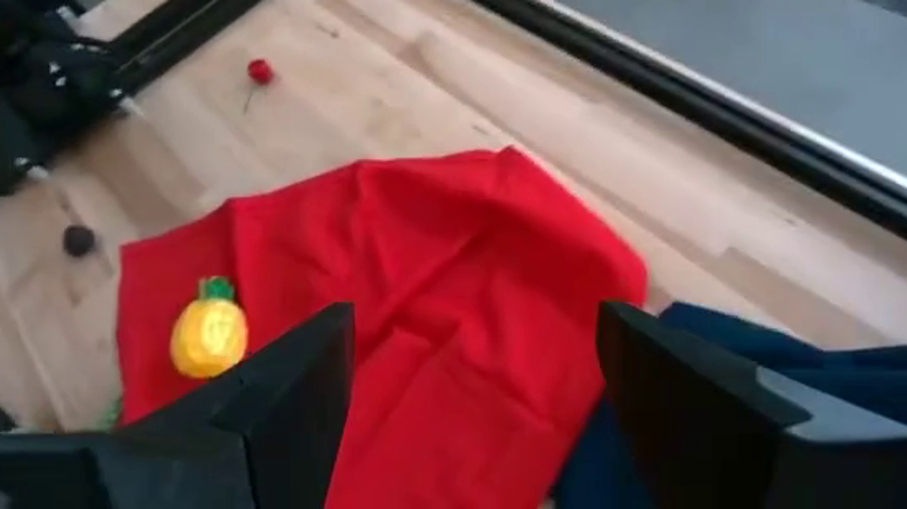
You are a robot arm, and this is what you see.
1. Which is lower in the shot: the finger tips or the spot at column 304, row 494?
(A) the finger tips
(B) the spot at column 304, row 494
B
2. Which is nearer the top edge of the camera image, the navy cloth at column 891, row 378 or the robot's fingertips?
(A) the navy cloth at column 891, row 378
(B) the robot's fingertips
B
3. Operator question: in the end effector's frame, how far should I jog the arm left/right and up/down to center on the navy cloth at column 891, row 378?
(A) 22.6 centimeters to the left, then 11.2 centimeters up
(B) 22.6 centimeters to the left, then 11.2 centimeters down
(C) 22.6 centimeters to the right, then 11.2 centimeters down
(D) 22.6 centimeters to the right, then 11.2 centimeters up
C
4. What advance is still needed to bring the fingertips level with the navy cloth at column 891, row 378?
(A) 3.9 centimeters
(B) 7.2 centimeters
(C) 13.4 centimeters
C
